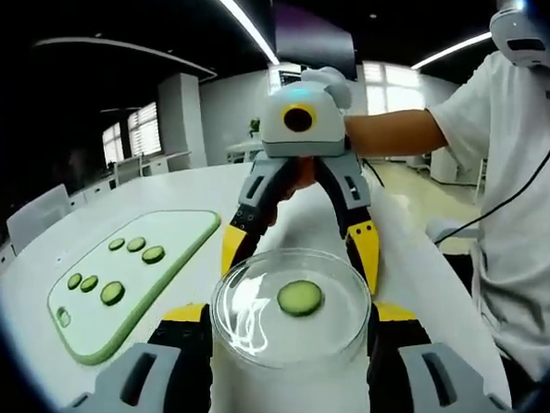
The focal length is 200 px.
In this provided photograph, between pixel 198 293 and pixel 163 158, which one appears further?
pixel 163 158

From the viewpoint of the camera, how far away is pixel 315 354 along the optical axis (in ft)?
0.29

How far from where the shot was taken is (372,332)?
7.3 centimetres

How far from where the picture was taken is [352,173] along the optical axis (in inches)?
6.32

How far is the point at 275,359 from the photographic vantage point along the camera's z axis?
88 mm

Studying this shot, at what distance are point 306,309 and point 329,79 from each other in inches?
7.22

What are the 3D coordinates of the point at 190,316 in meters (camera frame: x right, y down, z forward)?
(-0.045, 0.056, 0.083)

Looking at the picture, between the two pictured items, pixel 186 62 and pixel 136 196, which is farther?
pixel 186 62

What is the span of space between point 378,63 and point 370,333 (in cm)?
536.1

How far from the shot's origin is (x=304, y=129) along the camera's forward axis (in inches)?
6.11

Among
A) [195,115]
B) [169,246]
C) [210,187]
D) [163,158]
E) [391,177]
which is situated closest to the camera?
[169,246]

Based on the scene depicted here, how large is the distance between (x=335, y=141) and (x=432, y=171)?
3824mm

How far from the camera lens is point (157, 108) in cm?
379.7

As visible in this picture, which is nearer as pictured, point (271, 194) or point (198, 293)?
point (198, 293)

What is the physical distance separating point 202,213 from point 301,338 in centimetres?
25.0

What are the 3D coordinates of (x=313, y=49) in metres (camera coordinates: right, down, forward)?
(0.159, -0.716, 0.666)

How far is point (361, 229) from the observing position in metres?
0.13

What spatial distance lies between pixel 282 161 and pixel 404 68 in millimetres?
5474

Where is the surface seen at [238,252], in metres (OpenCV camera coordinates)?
(-0.030, 0.036, 0.152)

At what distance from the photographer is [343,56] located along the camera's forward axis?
2.570 ft

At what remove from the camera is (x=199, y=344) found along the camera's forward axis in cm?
6.4

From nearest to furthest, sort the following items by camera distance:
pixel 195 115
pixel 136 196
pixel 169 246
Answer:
pixel 169 246 → pixel 136 196 → pixel 195 115

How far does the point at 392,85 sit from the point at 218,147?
15.457ft
